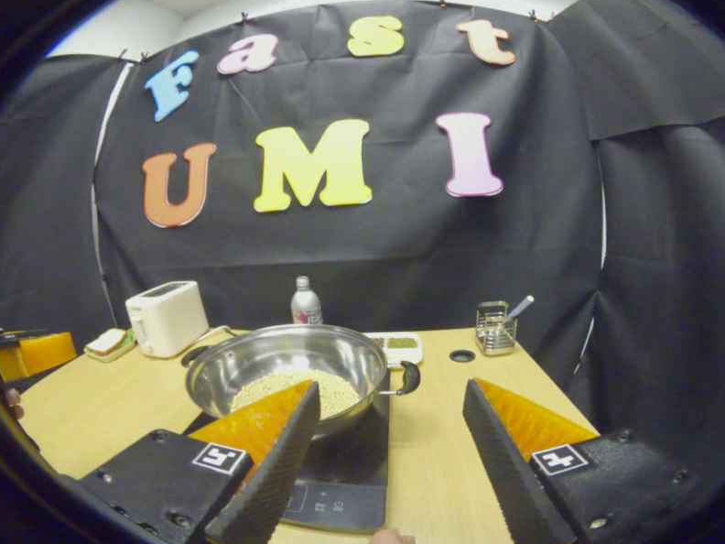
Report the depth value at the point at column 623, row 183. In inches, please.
Looks like 21 in.

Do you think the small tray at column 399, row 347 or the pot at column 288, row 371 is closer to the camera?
The pot is nearer.

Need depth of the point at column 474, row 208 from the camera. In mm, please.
780 mm or so.

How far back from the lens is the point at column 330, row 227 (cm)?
Estimated at 85 cm.

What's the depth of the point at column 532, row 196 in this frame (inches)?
I'd estimate 29 in.

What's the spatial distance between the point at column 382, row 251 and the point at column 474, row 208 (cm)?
approx 30 cm

